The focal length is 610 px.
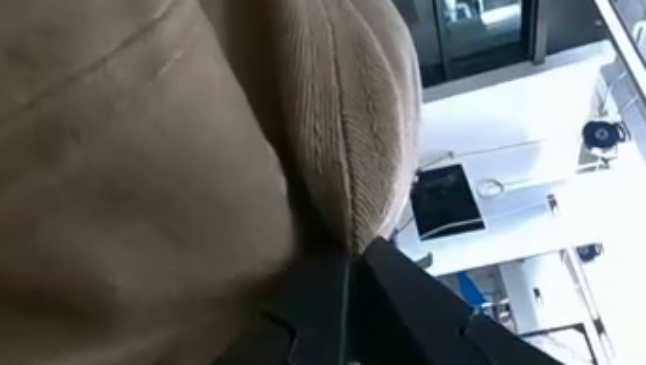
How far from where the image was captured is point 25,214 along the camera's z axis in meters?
0.098

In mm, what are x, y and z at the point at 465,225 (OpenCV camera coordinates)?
(804, 244, 3546)

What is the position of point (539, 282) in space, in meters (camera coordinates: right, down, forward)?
(1.693, 0.783, 4.940)

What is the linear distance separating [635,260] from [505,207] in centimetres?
106.8

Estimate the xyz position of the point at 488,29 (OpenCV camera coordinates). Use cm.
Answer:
(126.6, -118.0, 473.7)

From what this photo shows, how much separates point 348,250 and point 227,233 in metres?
0.020

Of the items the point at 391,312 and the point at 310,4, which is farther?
the point at 310,4

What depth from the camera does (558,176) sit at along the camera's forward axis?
5328 mm

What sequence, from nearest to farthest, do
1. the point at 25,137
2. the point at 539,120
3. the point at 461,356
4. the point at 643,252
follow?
the point at 461,356
the point at 25,137
the point at 643,252
the point at 539,120

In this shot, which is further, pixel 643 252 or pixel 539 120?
pixel 539 120

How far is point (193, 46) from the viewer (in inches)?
4.14

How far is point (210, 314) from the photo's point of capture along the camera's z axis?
0.347ft

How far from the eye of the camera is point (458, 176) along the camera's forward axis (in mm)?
3706

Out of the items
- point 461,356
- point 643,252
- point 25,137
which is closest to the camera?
point 461,356

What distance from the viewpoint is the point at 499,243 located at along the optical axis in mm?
5072

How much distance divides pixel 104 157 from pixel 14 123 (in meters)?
0.015

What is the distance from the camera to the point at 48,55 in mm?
98

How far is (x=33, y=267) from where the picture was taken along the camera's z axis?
9.9cm

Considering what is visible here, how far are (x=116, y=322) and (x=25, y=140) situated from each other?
3.3cm

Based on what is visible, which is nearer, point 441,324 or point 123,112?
point 441,324

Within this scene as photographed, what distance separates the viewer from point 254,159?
0.104m

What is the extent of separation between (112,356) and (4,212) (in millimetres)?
30
